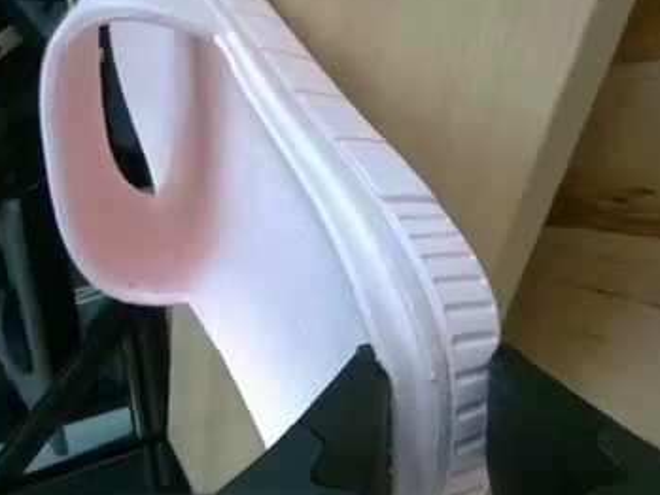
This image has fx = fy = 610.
What depth does the camera see the point at 42,348 at?
A. 157.2 cm B. 295.5 cm C. 83.7 cm
-> C. 83.7 cm
In terms of distance from the camera, does the point at 67,320 exceed the point at 382,220?
A. Yes B. No
-> A. Yes
Tell me the distance from the viewpoint to the point at 496,450.
A. 2.3 cm B. 1.2 cm C. 4.5 cm D. 8.7 cm
-> D. 8.7 cm
How long would a straight line from the point at 67,320 to the point at 180,159 be?
A. 72.4 cm B. 144.7 cm C. 36.2 cm
-> A. 72.4 cm
I'd like the distance from the camera to the point at 295,101.
A. 47.8 cm B. 30.7 cm C. 19.8 cm D. 12.7 cm
-> D. 12.7 cm
How much distance separates the camera from the point at 180,159?
A. 5.1 cm B. 13.2 cm C. 21.1 cm D. 8.2 cm
-> C. 21.1 cm
